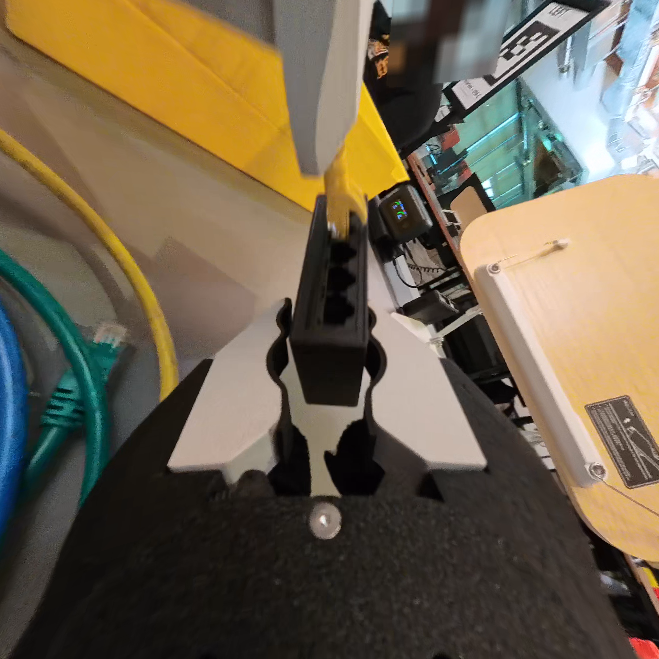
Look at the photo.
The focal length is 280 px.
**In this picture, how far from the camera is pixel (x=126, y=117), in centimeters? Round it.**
17 centimeters

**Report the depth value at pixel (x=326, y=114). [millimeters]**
69 millimeters

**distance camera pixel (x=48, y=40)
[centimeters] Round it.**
14 centimeters

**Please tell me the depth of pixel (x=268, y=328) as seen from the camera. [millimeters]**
108 millimeters

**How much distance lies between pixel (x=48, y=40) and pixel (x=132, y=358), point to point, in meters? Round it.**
0.16 meters

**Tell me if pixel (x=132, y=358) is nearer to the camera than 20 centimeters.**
Yes

